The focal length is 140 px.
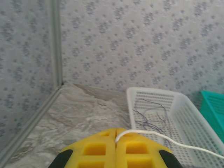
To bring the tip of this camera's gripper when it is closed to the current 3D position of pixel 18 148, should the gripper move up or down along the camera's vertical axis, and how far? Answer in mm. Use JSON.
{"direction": "down", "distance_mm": 152}

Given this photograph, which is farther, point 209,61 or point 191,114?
point 209,61

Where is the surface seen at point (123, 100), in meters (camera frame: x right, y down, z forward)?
(0.044, 0.080, 0.654)

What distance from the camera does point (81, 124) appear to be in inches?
19.83

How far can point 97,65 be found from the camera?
0.67m

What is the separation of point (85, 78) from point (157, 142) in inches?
17.62

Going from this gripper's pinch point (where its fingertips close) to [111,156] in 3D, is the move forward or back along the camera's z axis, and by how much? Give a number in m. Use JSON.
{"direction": "back", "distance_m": 0.034}

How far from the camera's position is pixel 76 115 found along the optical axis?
0.54 metres

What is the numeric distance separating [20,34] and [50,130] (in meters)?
0.32

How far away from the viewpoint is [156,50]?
1.956 feet

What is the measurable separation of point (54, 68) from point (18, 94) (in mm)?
238

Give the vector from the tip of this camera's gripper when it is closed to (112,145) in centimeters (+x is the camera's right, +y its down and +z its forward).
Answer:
(-0.2, -0.5, -2.5)

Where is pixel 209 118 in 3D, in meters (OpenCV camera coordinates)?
(0.380, 0.137, 0.536)

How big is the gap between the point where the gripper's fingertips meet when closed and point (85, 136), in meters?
0.41

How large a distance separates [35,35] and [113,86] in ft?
1.33

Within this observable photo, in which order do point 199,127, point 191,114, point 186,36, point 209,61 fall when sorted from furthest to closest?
1. point 209,61
2. point 186,36
3. point 191,114
4. point 199,127

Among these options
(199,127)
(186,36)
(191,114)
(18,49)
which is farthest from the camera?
(186,36)

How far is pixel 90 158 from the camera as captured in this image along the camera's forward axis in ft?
0.19

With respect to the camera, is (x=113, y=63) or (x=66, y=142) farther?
(x=113, y=63)

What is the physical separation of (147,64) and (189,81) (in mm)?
220

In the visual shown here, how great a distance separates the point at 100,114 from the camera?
1.834 feet

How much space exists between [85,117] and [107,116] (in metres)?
0.09

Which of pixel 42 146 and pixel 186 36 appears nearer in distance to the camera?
pixel 42 146

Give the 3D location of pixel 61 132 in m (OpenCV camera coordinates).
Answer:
(-0.175, 0.162, 0.463)

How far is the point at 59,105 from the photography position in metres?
0.57

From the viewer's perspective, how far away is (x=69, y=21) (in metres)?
0.57

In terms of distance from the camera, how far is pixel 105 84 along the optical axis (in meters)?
0.72
